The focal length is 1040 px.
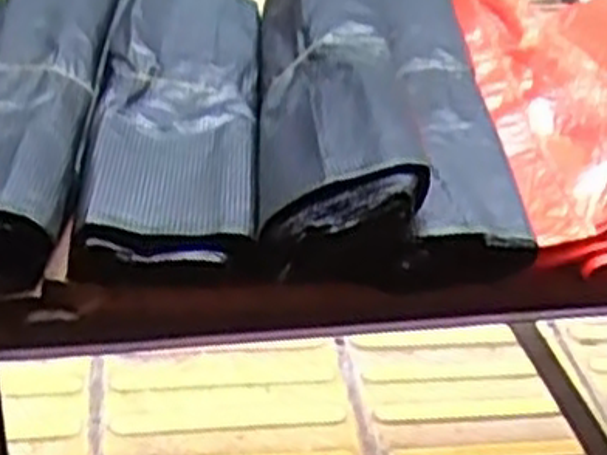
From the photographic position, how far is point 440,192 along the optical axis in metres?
0.512

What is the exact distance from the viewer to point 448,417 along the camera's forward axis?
49.94 inches

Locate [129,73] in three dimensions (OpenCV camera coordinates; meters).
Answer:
(-0.100, -0.088, 0.610)

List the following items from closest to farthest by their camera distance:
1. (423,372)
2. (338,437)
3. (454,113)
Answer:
(454,113), (338,437), (423,372)

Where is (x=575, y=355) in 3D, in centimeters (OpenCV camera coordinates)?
(37.5, 17.6, 141.7)

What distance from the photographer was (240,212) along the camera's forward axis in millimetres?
489

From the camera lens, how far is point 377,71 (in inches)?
22.99

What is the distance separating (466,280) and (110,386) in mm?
817

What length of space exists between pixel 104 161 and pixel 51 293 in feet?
0.234

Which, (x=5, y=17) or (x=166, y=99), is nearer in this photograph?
(x=166, y=99)

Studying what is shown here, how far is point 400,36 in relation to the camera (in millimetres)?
643

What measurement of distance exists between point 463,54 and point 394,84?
8.6 centimetres

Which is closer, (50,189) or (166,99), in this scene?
(50,189)

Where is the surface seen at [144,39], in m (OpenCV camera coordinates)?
(-0.095, -0.113, 0.639)

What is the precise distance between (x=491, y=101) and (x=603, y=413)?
804 mm

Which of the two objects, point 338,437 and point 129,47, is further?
point 338,437

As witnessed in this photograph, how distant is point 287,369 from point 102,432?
24.2 centimetres

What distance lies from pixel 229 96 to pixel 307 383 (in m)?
0.725

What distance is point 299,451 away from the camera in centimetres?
117.9

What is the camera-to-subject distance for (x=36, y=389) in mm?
1209

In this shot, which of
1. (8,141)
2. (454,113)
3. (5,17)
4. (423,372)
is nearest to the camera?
(8,141)

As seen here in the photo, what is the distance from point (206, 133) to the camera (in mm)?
567

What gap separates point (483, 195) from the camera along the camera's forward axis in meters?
0.520
